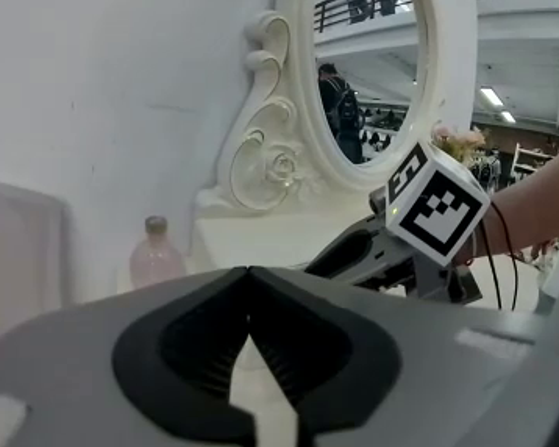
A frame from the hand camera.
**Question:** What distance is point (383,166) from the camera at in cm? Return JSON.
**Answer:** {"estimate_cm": 55.4}

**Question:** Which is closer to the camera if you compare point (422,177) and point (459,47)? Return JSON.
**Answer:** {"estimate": "point (422,177)"}

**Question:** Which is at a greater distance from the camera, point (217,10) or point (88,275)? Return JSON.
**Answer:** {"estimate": "point (88,275)"}

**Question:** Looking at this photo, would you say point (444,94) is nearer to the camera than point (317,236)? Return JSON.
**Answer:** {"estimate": false}

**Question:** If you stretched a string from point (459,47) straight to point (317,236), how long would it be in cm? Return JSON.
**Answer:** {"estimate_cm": 87.5}

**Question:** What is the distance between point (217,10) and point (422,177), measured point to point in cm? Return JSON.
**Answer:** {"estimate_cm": 35.3}

